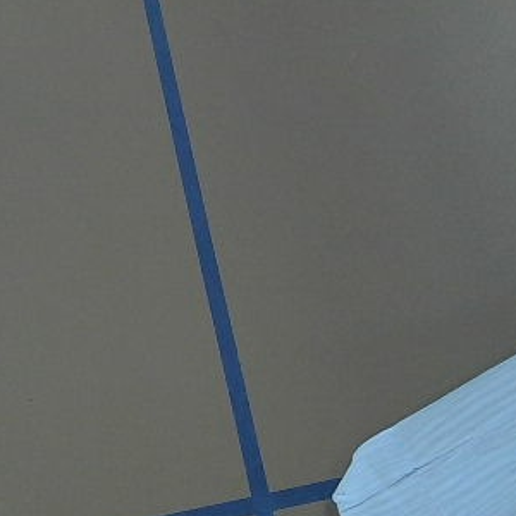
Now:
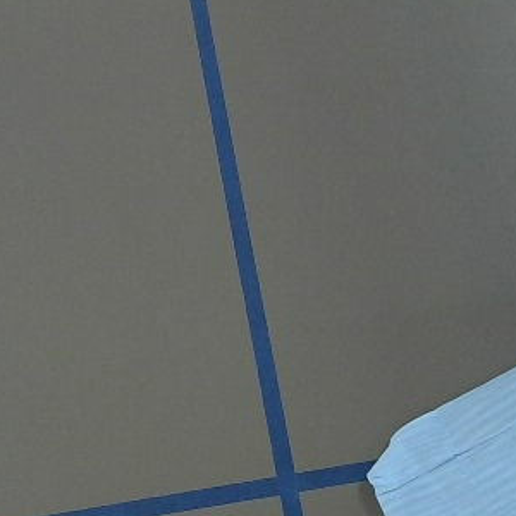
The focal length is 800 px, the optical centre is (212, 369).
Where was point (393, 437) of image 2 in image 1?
[354, 454]
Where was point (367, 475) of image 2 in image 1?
[332, 492]
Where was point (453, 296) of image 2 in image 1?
[411, 316]
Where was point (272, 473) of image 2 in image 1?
[247, 494]
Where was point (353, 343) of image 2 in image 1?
[317, 365]
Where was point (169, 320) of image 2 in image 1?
[139, 350]
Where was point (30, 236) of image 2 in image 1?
[3, 274]
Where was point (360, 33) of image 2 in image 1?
[313, 64]
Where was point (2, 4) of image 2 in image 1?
out of view
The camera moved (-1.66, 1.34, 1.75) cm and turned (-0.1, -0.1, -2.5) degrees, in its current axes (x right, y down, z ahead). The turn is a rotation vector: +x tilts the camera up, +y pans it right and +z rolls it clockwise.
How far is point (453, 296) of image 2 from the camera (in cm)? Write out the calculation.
Match in image 1: (411, 316)
Lens distortion: small
Corrected for the turn = (411, 316) rotated by (0.1, 0.1, 2.5) degrees = (415, 323)
Parallax in x = 415 − 453 = -38 px
Pixels from centre = 415 − 212 = 203 px
Depth = (focal length × move right − pixels from centre × move ahead) ÷ parallax = (800 × (-1.66) − 203 × 1.75) ÷ (-38) = (-1328 − 355.25) ÷ (-38) = -1683.25 ÷ (-38) = 44.3 cm
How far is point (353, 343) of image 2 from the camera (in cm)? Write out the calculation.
Match in image 1: (317, 365)
Lens distortion: small
Corrected for the turn = (317, 365) rotated by (0.1, 0.1, 2.5) degrees = (319, 368)
Parallax in x = 319 − 353 = -34 px
Pixels from centre = 319 − 212 = 107 px
Depth = (focal length × move right − pixels from centre × move ahead) ÷ parallax = (800 × (-1.66) − 107 × 1.75) ÷ (-34) = (-1328 − 187.25) ÷ (-34) = -1515.25 ÷ (-34) = 44.6 cm
